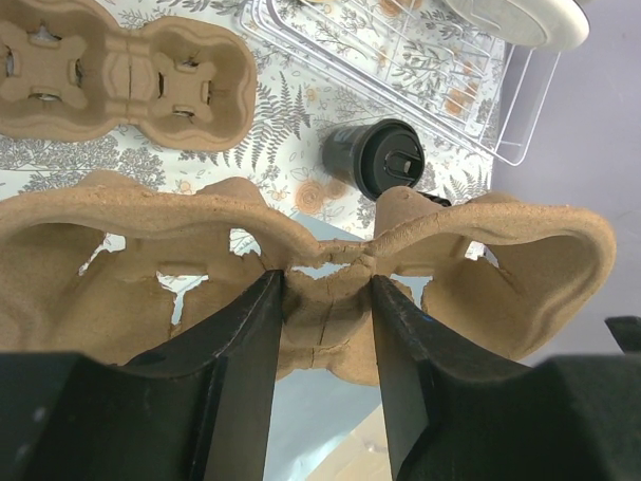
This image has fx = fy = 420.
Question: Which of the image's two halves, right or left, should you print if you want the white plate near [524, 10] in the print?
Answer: Right.

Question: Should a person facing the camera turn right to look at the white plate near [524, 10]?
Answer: No.

